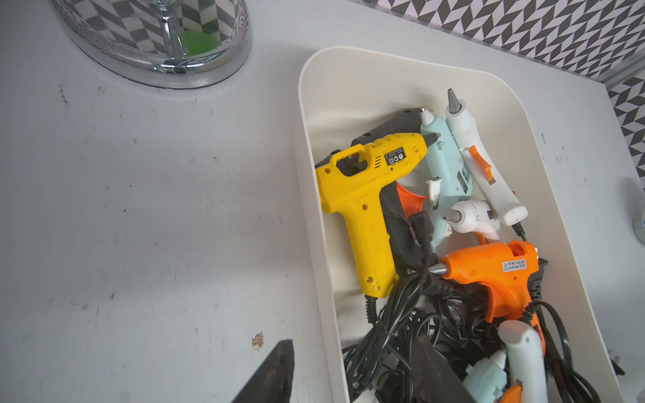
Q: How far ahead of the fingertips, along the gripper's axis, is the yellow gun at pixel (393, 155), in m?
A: About 0.135 metres
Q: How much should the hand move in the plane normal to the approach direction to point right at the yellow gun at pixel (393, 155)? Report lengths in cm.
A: Right 5.5 centimetres; up 3.6 centimetres
